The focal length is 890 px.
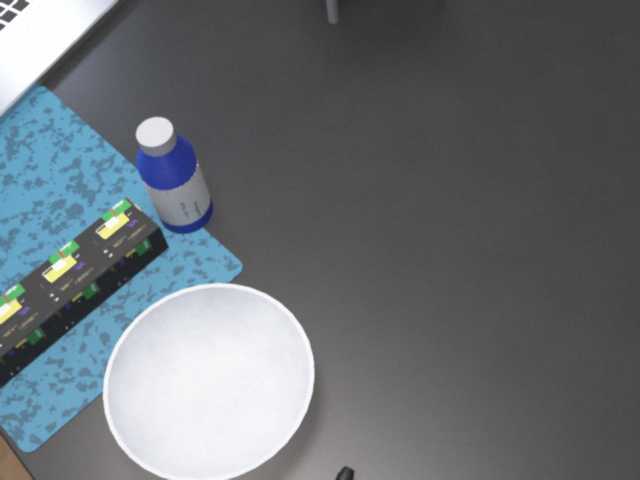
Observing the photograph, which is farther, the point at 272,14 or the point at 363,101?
the point at 272,14

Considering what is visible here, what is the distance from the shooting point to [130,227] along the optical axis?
2.515 ft

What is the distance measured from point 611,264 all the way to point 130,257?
0.408m

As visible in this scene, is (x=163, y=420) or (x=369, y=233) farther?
(x=369, y=233)

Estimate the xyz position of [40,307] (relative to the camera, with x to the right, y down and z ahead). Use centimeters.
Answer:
(-23.1, 5.6, 73.3)

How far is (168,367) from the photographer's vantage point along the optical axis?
0.724 m

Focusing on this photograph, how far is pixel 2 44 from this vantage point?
3.062 feet

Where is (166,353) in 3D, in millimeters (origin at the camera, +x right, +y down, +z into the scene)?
(-125, 93, 724)

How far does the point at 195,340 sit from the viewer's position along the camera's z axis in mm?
732

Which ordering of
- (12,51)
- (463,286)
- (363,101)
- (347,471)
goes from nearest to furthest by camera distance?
(347,471) → (463,286) → (363,101) → (12,51)

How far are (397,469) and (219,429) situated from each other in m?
0.142

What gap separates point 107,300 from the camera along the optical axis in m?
0.772

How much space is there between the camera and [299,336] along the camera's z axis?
0.687 metres

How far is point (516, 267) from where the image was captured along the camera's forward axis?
2.472 feet

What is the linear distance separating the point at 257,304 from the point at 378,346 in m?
0.105

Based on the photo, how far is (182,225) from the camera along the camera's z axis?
0.788 metres

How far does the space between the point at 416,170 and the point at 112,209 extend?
27.6 centimetres
